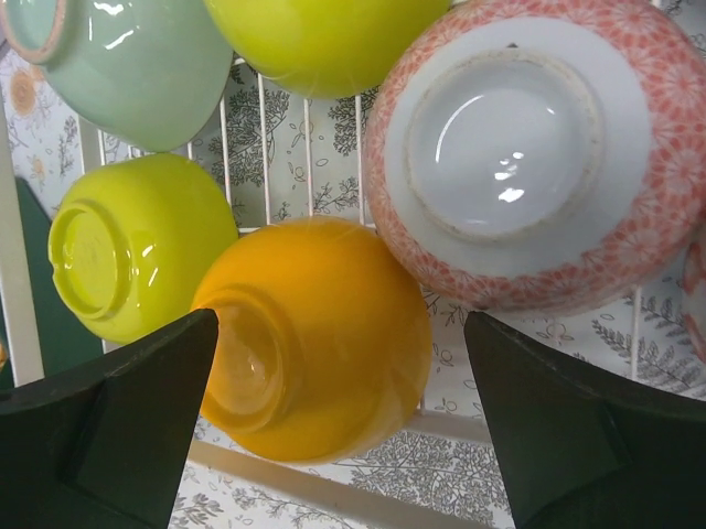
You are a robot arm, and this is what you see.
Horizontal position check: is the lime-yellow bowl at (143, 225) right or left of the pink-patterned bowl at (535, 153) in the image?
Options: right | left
left
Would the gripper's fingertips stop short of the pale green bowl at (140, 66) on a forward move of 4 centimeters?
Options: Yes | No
Yes
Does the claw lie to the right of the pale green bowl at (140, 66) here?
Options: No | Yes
Yes
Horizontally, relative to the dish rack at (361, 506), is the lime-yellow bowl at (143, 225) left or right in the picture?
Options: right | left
left
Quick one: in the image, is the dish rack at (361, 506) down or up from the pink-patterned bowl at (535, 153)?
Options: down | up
down
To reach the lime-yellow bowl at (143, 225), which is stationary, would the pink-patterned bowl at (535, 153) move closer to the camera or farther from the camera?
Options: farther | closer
farther
